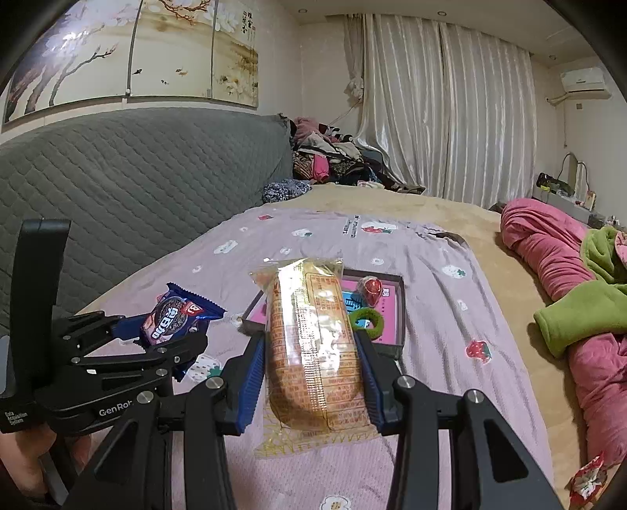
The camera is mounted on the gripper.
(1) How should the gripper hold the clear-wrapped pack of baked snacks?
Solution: Grip it gently around its sides so the snacks inside don't get crushed.
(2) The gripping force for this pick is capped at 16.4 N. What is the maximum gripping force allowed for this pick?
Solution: The gripping force may not exceed 16.4 N.
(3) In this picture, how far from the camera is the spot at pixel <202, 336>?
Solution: ~169 mm
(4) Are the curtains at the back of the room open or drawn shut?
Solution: Drawn shut
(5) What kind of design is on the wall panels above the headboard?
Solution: Painted tree branches and blossoms
